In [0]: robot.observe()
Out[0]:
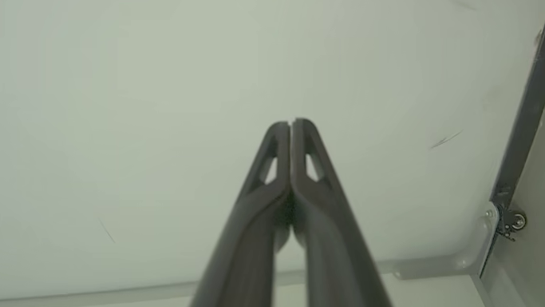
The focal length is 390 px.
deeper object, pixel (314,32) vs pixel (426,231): pixel (426,231)
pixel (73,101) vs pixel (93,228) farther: pixel (93,228)
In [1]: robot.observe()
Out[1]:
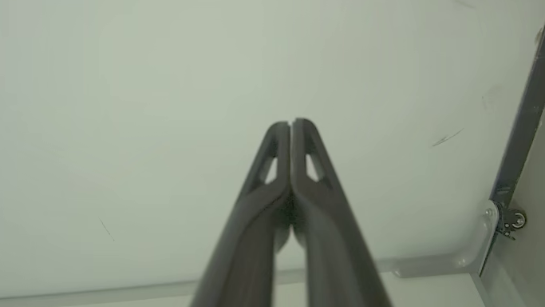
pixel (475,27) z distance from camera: 0.573 m
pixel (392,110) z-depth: 0.664 m
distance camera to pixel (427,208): 0.832 m
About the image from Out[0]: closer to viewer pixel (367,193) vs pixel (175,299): pixel (367,193)
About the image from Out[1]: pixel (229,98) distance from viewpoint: 0.623 m
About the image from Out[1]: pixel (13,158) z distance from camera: 0.673 m
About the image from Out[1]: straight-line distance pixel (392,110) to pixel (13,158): 0.649 m
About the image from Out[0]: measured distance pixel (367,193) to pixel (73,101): 0.549 m
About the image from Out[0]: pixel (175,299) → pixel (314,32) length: 0.666 m
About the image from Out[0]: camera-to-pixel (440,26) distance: 0.568 m
